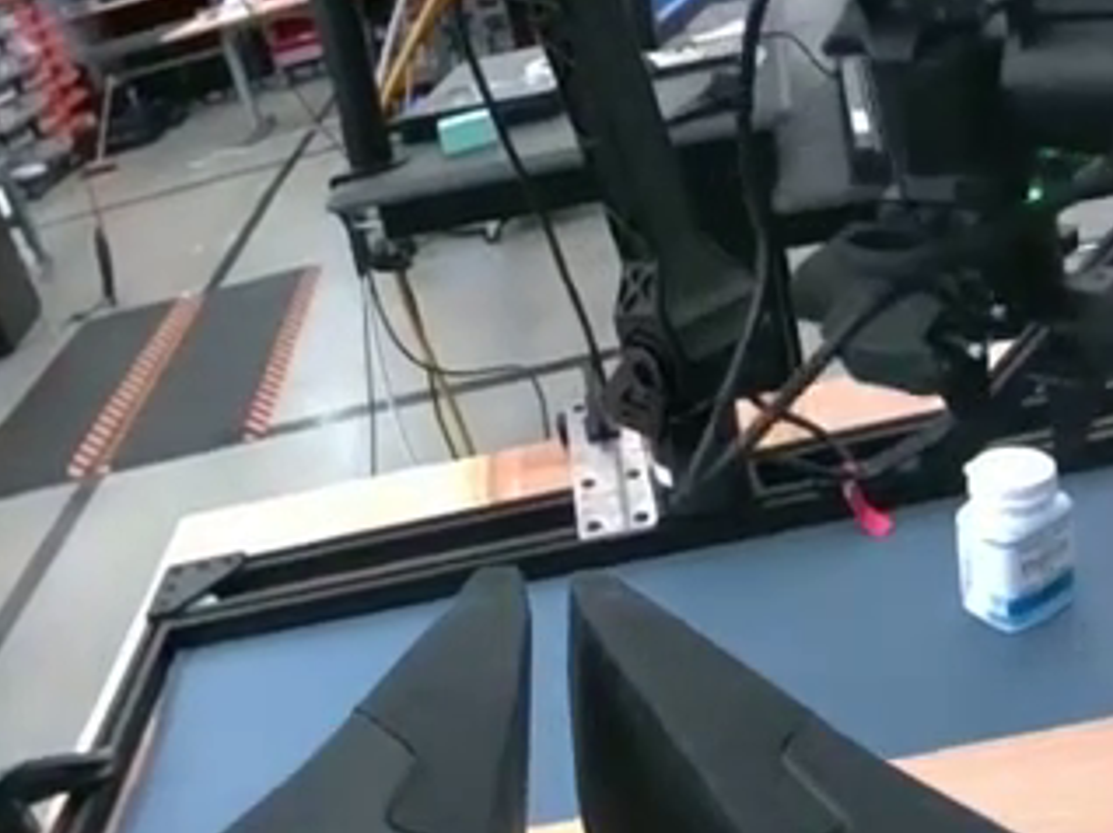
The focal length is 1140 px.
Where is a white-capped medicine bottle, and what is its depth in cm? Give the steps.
Location: (1013, 519)
Edge pixels: (1015, 449), (1015, 631)
Size in pixels = 631 - 449 = 182 px
Physical size ≈ 9.4 cm
Depth = focal length * physical size / size in pixels = 1140 * 9.4 / 182 = 58.9 cm
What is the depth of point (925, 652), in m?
0.57
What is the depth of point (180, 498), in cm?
280.8
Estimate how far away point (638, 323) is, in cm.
64.5
